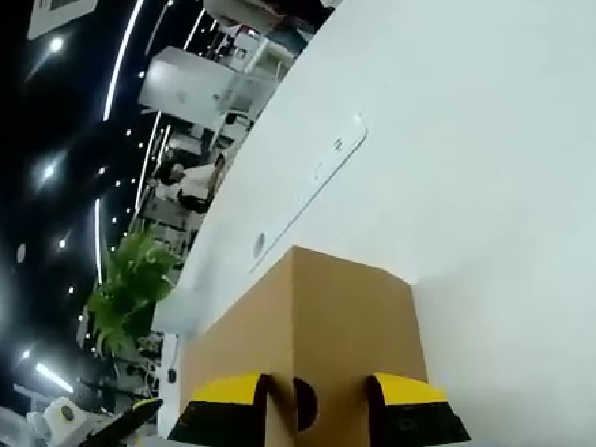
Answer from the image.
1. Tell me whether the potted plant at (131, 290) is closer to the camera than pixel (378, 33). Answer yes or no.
no
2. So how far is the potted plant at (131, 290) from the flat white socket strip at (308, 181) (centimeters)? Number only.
56.1
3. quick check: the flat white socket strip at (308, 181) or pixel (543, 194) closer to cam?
pixel (543, 194)
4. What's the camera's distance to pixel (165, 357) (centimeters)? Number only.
128.8
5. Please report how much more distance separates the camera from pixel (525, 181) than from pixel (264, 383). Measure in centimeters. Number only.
2.3
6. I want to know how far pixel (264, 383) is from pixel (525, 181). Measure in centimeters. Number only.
16.9
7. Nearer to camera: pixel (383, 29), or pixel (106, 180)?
pixel (383, 29)
